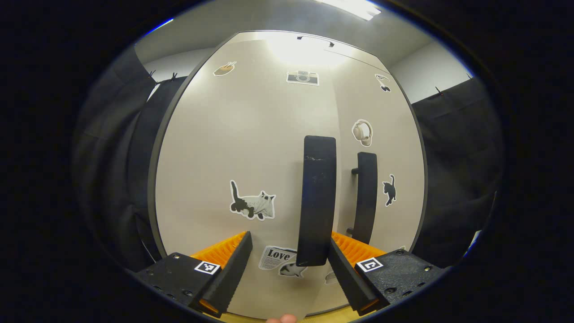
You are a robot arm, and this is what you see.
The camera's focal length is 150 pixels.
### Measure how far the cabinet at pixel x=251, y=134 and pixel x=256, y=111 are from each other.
38 millimeters

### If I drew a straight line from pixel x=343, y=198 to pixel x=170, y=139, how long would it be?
255 millimeters

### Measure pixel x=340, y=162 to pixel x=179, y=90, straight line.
299 millimeters

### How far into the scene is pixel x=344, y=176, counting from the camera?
173 millimeters

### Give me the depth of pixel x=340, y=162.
177 millimeters

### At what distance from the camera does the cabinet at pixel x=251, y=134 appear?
169 millimeters

